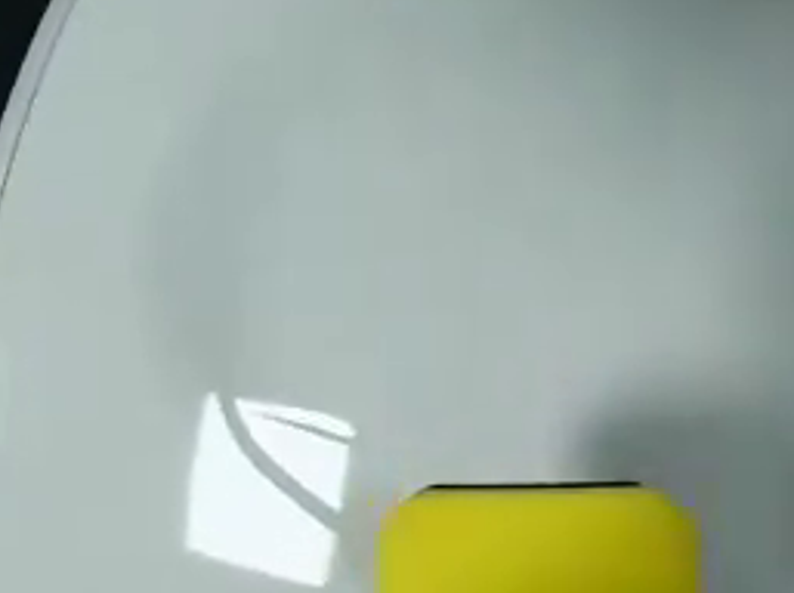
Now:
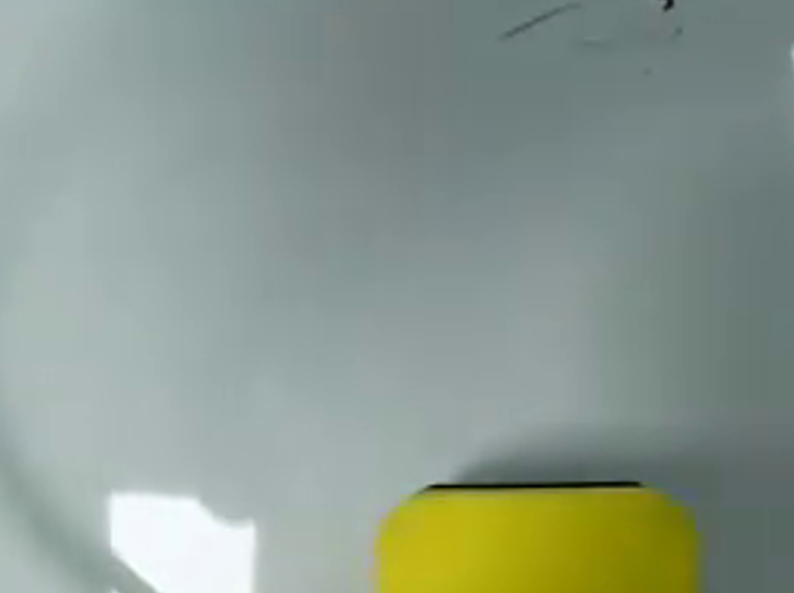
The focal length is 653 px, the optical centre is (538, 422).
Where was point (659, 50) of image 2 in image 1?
out of view
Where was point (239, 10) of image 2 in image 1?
[630, 385]
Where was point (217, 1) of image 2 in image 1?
[606, 362]
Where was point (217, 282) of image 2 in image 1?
out of view
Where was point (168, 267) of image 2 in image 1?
out of view
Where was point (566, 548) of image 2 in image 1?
moved
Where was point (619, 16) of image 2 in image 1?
out of view
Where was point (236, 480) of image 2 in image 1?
out of view
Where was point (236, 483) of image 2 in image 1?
out of view
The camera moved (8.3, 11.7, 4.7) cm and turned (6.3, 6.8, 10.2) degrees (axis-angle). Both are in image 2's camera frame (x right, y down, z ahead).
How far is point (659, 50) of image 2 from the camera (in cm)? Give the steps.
In image 1: out of view, so can't triangulate
Depth by eye ≈ 14.4 cm
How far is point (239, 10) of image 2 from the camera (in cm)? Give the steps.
In image 1: (630, 385)
Lens distortion: too large to triangulate
Depth by eye ≈ 13.5 cm
